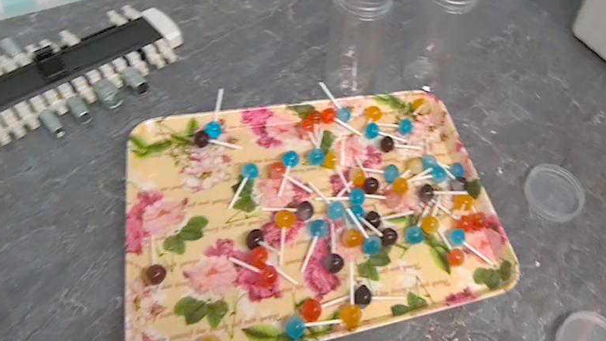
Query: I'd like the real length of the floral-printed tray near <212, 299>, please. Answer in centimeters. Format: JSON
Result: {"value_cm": 29.9}
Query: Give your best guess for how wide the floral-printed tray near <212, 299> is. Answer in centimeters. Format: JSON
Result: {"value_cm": 21.0}
